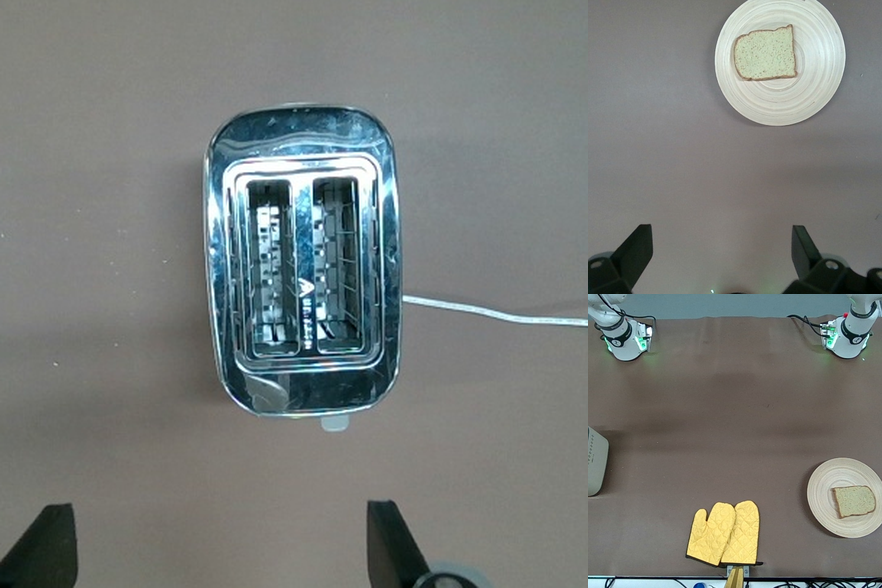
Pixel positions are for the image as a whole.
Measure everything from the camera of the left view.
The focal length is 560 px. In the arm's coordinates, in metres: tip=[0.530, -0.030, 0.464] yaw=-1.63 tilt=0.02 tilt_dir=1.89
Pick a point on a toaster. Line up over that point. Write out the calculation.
Toaster: at (304, 297)
Spot straight below the gripper: (250, 343)
Gap right in the picture: about 0.044 m
Gap up in the picture: about 0.036 m
Picture right, in the arm's axes = (cos(yaw), sin(yaw)) = (cos(-1.63), sin(-1.63)) = (-0.059, -0.998)
Picture up, in the arm's axes = (-sin(yaw), cos(yaw)) = (0.998, -0.059)
Move = gap right * picture right + gap up * picture up = 0.044 * (-0.059, -0.998) + 0.036 * (0.998, -0.059) = (0.033, -0.046) m
New position = tip + move = (0.530, -0.030) + (0.033, -0.046) = (0.563, -0.076) m
Length of the move = sqrt(0.033^2 + (-0.046)^2) = 0.057 m
Already lined up (within 0.02 m)? 0.057 >= 0.02, so no
